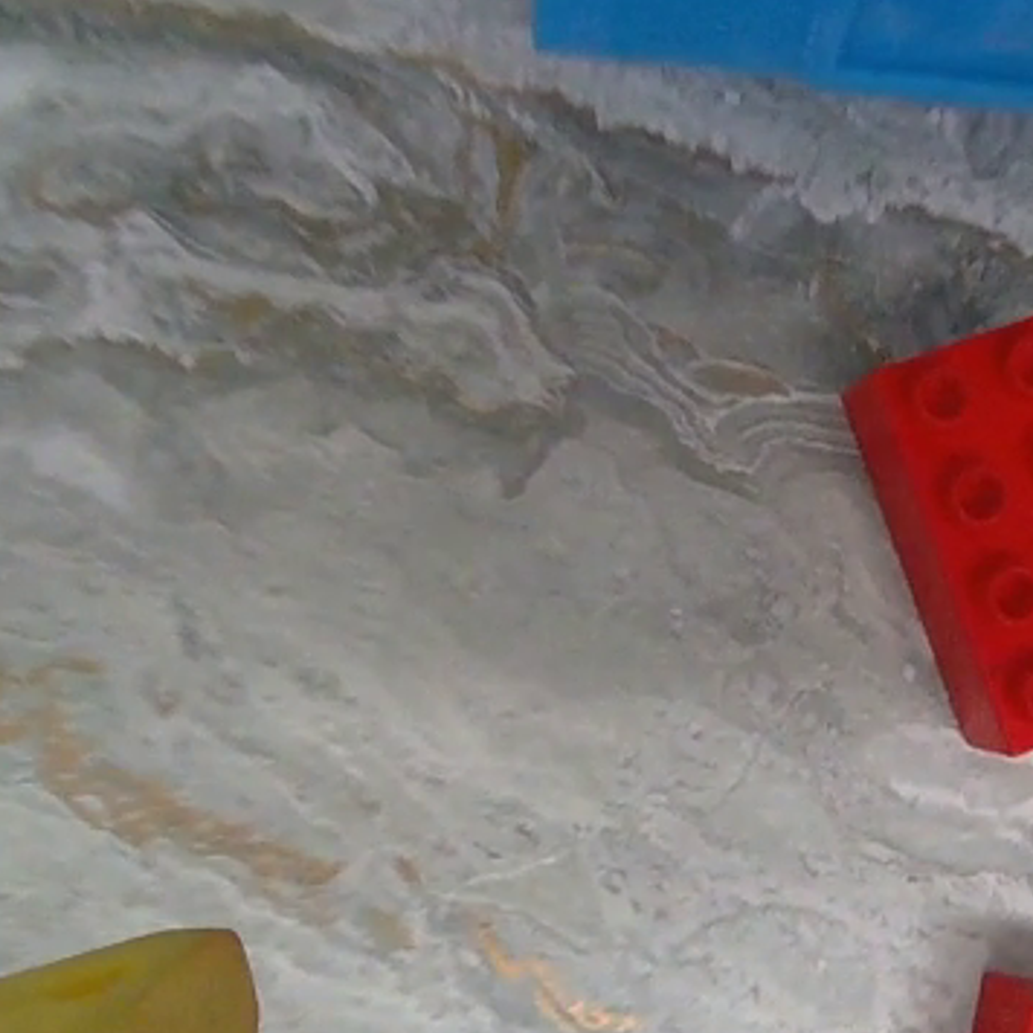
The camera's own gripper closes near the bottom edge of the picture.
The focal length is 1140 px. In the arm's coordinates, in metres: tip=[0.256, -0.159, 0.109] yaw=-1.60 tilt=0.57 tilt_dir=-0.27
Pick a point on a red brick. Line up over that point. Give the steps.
Red brick: at (1014, 532)
Where the gripper would land: (603, 836)
Error right in the image ≈ 0.063 m
Error up in the image ≈ 0.048 m
Image right, in the arm's axes = (cos(yaw), sin(yaw)) = (cos(-1.60), sin(-1.60)) = (-0.029, -1.000)
Image up, in the arm's axes = (-sin(yaw), cos(yaw)) = (1.000, -0.029)
Move = error right × image right + error up × image up = 0.063 × (-0.029, -1.000) + 0.048 × (1.000, -0.029) = (0.046, -0.064) m
New position = tip + move = (0.256, -0.159) + (0.046, -0.064) = (0.302, -0.223) m
Length of the move = √(0.046² + (-0.064)²) = 0.079 m
Lined up already (within 0.02 m)? 0.079 ≥ 0.02, so no
